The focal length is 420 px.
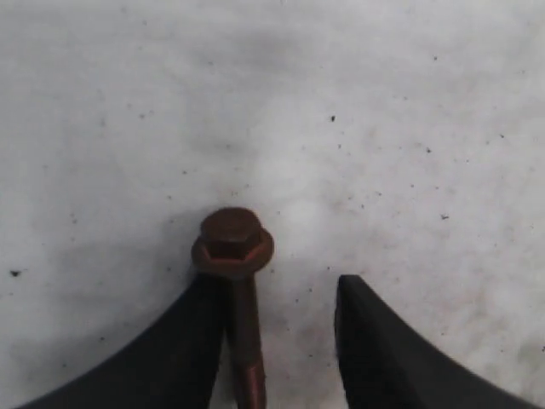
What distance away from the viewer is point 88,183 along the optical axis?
94 mm

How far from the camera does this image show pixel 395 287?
5.51 inches

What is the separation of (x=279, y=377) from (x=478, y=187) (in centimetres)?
8.9

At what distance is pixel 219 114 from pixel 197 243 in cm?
3.0

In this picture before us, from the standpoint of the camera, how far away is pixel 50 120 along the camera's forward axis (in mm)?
87

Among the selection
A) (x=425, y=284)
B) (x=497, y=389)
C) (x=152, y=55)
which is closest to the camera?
(x=497, y=389)

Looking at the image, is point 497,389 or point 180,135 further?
point 180,135

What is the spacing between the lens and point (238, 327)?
0.108 metres

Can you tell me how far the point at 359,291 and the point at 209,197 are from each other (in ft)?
0.145

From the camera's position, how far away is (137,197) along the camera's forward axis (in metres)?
0.099

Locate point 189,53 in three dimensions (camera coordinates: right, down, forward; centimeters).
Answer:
(-1.8, -2.8, 9.0)

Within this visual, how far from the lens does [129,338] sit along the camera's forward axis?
11.4 centimetres

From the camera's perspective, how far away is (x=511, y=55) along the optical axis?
11.8 cm

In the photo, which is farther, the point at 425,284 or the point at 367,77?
the point at 425,284

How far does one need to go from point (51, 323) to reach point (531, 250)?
0.158 metres

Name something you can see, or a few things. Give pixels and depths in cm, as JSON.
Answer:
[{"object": "rusty brown bolt", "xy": [235, 265], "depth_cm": 9.1}]

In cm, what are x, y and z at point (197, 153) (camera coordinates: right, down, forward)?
(-1.8, -0.8, 10.0)

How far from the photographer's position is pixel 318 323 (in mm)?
135
